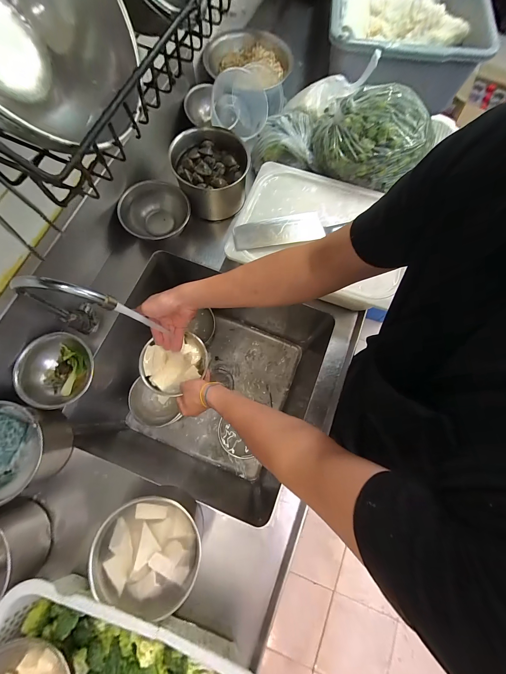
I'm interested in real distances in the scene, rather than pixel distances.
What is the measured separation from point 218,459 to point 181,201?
79.2 cm

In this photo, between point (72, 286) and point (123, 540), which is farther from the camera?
point (123, 540)

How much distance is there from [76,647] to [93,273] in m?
0.760

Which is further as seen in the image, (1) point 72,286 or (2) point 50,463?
(2) point 50,463

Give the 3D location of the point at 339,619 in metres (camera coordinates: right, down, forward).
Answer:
(0.377, 1.237, 1.158)

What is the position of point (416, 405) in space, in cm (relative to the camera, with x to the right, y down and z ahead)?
(15.0, 6.3, 24.3)

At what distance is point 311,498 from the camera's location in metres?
0.320

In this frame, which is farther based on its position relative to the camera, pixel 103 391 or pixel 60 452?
pixel 103 391

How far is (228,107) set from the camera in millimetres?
742

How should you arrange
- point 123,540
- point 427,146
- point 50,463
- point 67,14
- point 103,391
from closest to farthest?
point 67,14
point 123,540
point 50,463
point 427,146
point 103,391

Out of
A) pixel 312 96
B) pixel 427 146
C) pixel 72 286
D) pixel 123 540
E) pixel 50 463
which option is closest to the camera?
pixel 72 286

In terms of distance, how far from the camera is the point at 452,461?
0.204m

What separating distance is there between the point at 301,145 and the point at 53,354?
0.777 meters

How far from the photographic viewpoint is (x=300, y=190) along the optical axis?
0.664m

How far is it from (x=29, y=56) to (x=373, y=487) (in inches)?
19.85

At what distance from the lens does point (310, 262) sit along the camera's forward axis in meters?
0.416

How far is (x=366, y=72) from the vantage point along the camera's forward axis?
641mm

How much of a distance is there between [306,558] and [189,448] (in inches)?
35.36

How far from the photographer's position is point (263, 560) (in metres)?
0.532

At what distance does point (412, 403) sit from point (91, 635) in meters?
0.640

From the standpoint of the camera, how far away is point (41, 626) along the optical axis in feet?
1.411

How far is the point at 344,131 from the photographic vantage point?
60.3 centimetres

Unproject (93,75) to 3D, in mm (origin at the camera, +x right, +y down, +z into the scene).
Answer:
(-162, -265, 268)
